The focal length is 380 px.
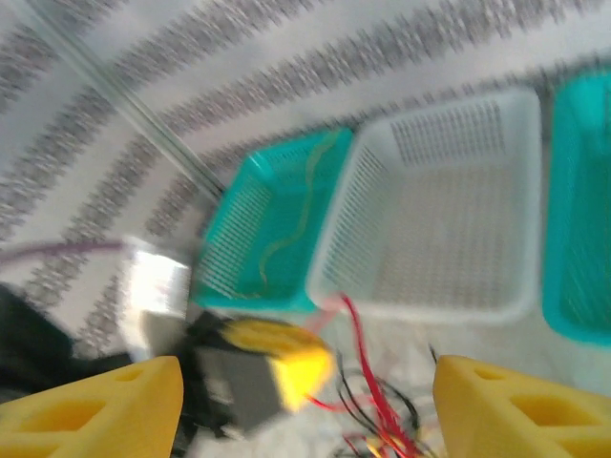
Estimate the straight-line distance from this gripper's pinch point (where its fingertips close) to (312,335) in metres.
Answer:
0.155

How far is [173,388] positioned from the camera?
88 mm

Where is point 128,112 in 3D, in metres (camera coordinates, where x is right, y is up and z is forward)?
(-0.393, 0.268, 0.826)

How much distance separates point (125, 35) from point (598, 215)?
32.07 inches

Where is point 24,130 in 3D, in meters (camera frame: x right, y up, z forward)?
(-0.513, 0.187, 0.677)

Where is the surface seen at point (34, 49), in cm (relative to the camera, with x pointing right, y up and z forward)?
(-50.5, 34.3, 69.2)

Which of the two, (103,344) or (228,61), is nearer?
(228,61)

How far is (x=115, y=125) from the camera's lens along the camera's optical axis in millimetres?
813

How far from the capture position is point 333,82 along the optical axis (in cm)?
64.1

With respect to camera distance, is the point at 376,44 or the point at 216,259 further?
the point at 216,259

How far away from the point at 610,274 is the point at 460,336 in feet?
0.580

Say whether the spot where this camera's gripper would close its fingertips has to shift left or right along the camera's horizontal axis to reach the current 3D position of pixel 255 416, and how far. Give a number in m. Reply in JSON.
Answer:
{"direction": "left", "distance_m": 0.030}

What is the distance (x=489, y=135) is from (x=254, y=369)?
0.520 metres

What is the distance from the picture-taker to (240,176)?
2.508 feet

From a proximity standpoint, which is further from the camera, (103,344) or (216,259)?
(103,344)

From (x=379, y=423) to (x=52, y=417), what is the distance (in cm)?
45.4

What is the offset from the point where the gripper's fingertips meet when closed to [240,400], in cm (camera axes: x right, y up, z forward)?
(-3.9, -6.1, 12.3)

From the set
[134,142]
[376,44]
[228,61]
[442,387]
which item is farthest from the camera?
[134,142]

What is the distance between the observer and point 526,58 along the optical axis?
0.507 m

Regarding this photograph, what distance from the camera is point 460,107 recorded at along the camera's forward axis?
0.556 meters

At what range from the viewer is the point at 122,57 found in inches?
29.19

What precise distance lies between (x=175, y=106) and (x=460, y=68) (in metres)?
0.579

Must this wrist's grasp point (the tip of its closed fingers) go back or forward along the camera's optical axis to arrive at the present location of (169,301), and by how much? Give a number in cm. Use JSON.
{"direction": "forward", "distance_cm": 11.7}

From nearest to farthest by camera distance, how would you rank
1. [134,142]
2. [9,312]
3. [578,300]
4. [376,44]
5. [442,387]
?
[442,387] → [9,312] → [578,300] → [376,44] → [134,142]

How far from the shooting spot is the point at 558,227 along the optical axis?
374 mm

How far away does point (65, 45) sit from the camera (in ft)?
2.361

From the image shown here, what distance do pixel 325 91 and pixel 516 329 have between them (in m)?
0.477
